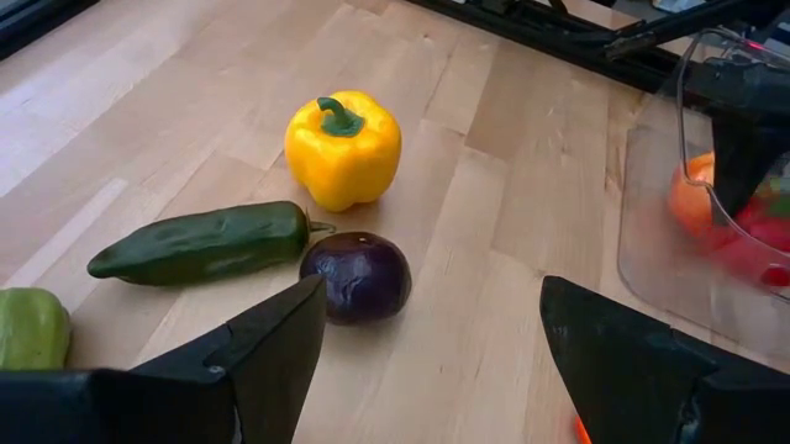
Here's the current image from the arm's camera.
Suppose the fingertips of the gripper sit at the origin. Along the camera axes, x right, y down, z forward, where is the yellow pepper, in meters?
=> (-0.044, -0.069, 0.141)
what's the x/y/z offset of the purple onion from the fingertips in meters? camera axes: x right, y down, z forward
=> (-0.033, 0.009, 0.116)
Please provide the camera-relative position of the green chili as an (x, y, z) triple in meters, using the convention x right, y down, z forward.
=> (-0.119, 0.010, 0.243)
